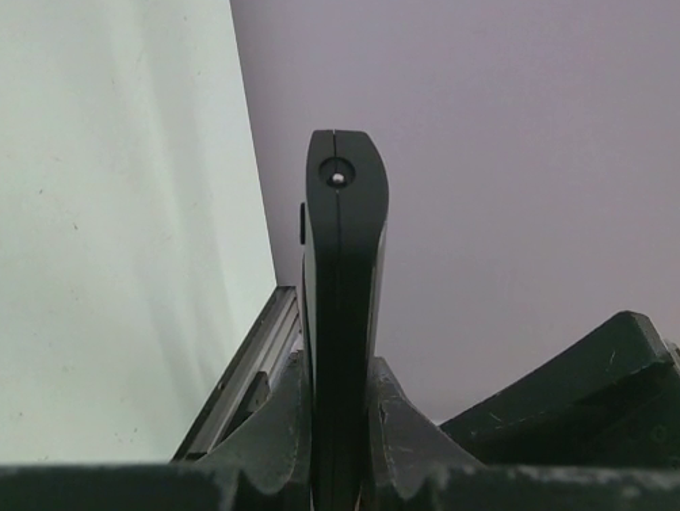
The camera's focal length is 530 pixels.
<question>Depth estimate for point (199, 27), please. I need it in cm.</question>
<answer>53.4cm</answer>
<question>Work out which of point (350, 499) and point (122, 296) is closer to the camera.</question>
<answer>point (350, 499)</answer>
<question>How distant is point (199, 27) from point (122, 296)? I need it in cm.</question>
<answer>29.8cm</answer>
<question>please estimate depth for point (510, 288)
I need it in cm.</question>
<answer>77.9cm</answer>
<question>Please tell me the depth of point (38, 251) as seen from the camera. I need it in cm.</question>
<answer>29.8cm</answer>
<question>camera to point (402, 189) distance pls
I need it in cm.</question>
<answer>74.7cm</answer>
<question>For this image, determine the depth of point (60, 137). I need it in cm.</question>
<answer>32.3cm</answer>
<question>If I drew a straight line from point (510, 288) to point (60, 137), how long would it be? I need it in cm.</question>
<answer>63.2cm</answer>
